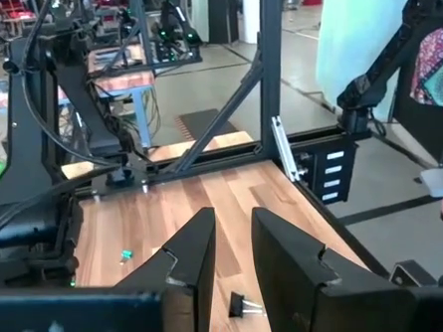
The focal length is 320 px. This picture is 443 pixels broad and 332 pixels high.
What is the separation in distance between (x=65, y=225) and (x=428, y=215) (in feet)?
6.694

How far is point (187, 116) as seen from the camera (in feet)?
10.639

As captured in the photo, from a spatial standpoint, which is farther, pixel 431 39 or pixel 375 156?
pixel 375 156

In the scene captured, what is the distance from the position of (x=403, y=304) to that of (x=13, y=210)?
32.7 centimetres

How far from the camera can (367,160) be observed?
240.7 cm

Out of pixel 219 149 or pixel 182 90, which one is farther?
pixel 182 90

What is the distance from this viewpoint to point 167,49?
203.6 centimetres

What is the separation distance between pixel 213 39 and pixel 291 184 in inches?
210.94

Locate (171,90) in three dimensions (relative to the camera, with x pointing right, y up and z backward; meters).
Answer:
(-0.622, 0.933, -3.993)

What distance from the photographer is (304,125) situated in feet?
9.538

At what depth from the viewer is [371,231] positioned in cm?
176.7

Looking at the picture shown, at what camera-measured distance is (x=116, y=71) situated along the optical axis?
1681mm

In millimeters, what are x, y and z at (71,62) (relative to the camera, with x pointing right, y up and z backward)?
(-189, 132, -400)

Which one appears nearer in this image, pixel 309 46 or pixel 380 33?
pixel 380 33

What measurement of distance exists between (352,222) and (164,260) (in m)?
1.953

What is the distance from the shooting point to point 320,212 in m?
0.620

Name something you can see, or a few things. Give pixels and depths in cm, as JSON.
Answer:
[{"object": "binder clip", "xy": [239, 306], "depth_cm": 44.9}]

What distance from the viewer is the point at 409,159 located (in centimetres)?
237.1
